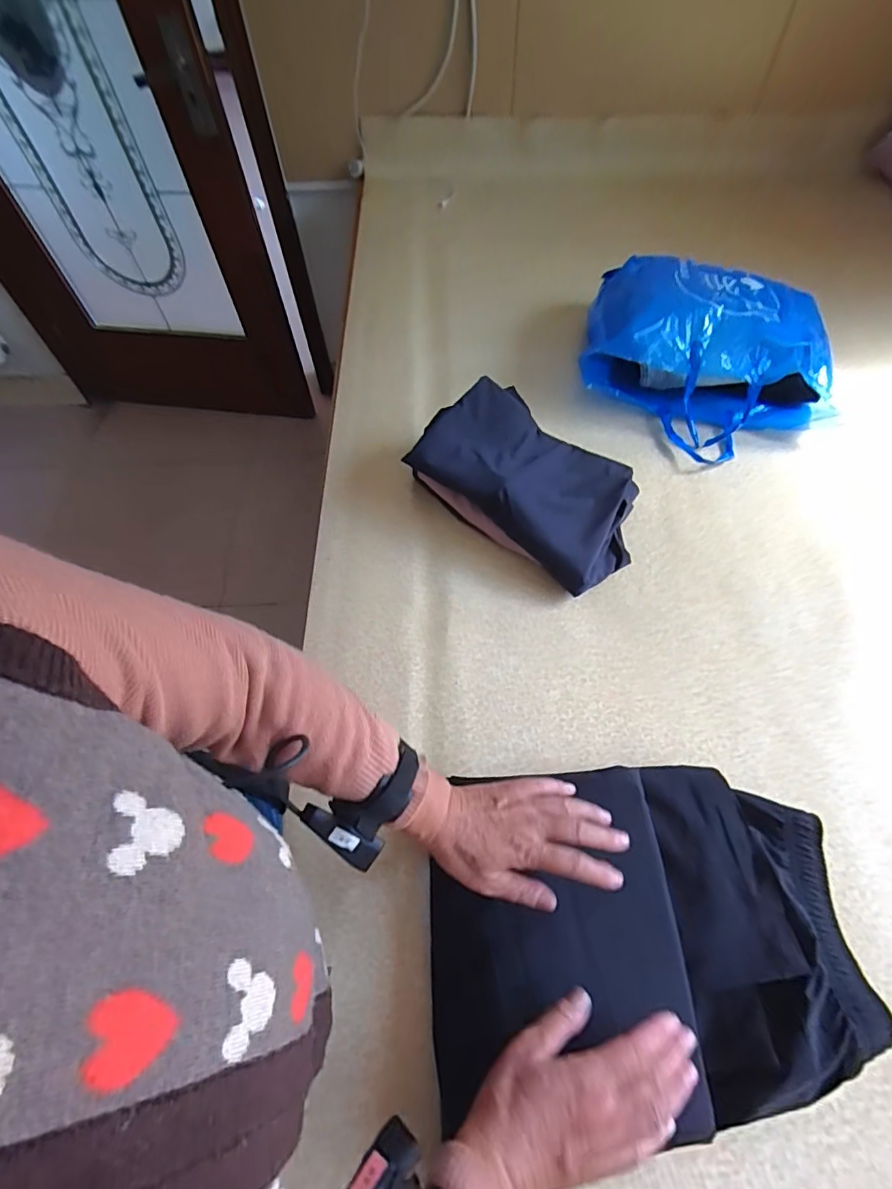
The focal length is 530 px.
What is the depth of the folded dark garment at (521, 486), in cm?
77.2
